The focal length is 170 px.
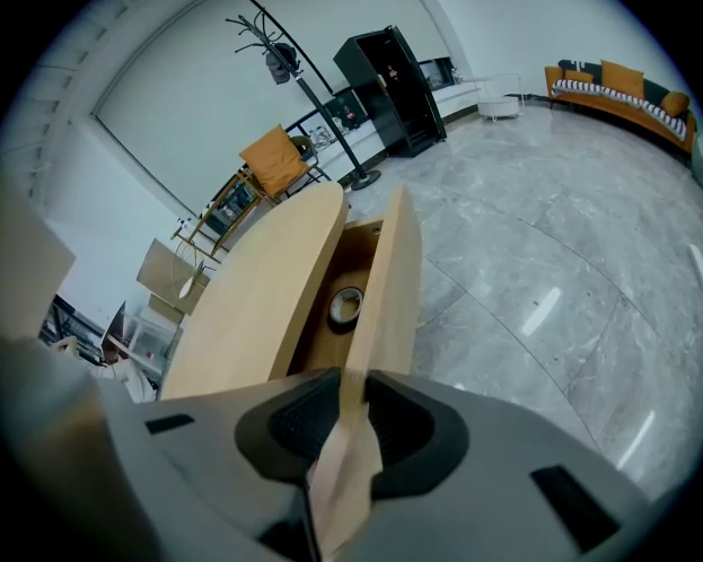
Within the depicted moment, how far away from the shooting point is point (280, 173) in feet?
3.53

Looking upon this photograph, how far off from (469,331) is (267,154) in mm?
1581

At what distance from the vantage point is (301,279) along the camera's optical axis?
15.2 centimetres

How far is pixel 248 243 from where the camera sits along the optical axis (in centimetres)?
37.4

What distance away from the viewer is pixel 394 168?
4.154 ft

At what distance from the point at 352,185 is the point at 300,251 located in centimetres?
148.7

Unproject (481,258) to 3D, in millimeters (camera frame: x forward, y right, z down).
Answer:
(512, 456, -80)

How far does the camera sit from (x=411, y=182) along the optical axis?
1015 mm

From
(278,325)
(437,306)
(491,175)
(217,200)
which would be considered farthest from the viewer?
(217,200)

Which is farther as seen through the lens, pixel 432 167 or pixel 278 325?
pixel 432 167

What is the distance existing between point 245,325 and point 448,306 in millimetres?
538

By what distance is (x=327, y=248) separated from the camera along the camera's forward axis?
0.17 meters

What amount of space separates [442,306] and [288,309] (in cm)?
50.9

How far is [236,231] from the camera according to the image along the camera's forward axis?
141.7 centimetres

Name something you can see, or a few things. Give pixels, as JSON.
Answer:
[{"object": "drawer", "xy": [397, 264]}]

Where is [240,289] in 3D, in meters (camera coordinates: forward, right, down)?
(0.232, -0.167, 0.012)

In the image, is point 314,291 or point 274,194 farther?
point 274,194

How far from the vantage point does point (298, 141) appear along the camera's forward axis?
105.7 cm
